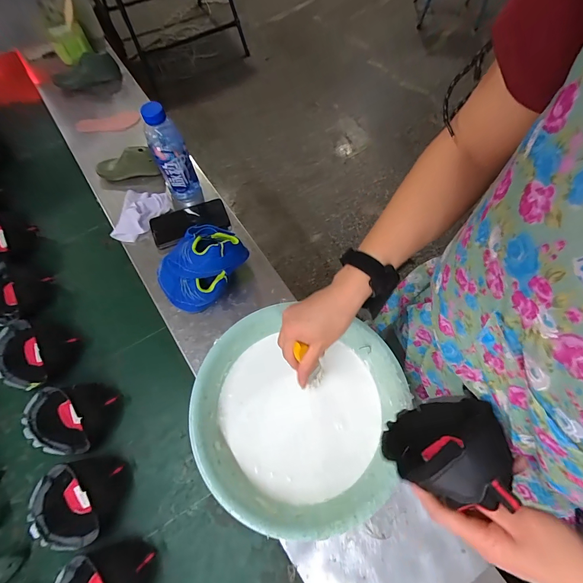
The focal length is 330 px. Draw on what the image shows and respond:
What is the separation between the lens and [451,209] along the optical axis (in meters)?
0.361

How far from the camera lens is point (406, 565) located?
482mm

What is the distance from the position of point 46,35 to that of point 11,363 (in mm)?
846

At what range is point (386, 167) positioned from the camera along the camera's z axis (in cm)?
177.8

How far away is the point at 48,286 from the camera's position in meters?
0.657

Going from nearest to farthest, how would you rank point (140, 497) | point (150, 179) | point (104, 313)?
point (140, 497)
point (104, 313)
point (150, 179)

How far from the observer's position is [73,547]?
1.627ft

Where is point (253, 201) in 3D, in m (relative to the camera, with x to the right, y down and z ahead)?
(-0.185, -0.441, 1.622)

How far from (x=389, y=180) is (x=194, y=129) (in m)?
1.020

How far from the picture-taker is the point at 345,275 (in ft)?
1.294

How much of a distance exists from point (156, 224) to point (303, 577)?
27.05 inches

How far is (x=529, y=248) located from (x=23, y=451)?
75.8 cm

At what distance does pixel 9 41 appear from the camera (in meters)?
0.836

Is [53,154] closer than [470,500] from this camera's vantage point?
No

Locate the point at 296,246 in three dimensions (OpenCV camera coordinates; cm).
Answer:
(2.3, -20.7, 152.6)

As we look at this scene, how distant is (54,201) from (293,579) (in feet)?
2.853

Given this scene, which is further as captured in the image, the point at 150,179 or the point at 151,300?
the point at 150,179

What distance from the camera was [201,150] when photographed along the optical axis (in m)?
1.636

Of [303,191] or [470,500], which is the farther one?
[303,191]

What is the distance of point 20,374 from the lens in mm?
594

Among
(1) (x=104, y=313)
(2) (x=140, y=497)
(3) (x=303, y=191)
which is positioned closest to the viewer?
(2) (x=140, y=497)

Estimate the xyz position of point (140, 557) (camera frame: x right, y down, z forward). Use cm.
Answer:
(-23.1, 40.7, 50.4)

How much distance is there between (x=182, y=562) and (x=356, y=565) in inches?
10.35
